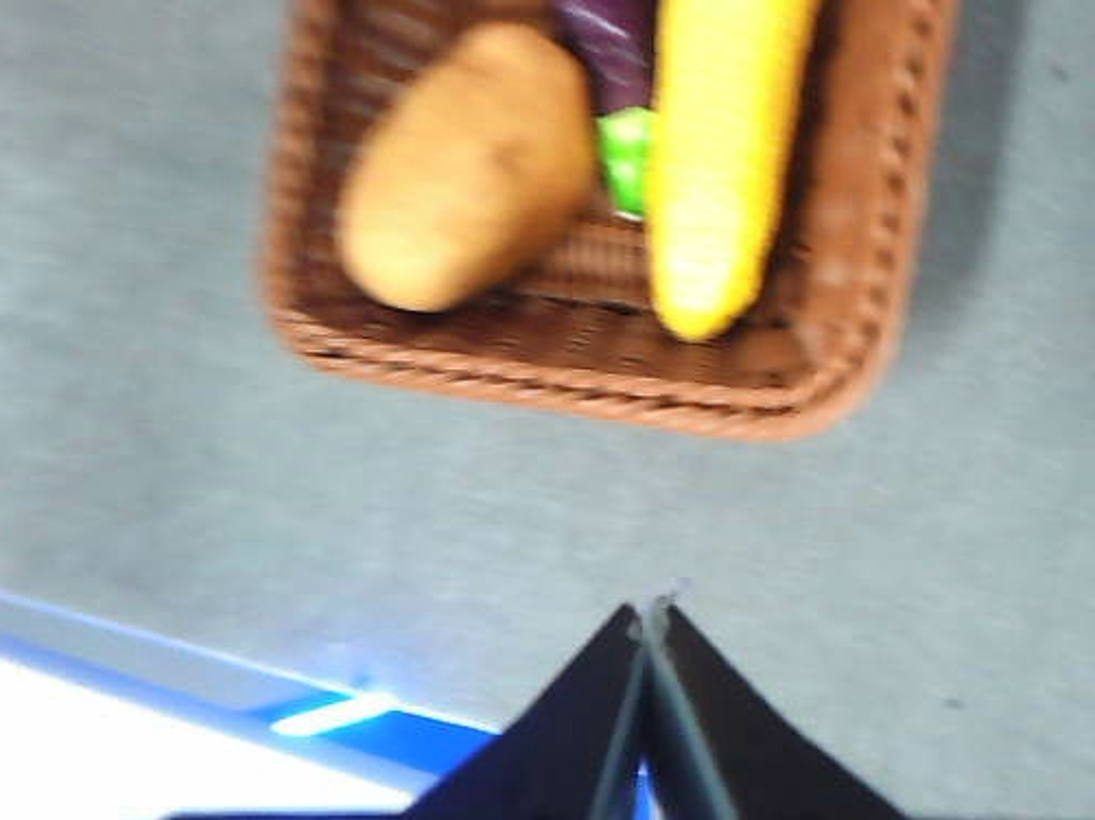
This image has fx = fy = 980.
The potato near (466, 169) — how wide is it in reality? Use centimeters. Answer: 6
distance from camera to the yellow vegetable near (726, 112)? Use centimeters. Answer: 29
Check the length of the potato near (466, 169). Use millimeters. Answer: 93
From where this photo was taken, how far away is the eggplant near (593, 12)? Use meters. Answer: 0.30
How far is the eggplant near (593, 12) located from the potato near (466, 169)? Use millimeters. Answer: 64
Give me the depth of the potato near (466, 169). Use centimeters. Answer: 28
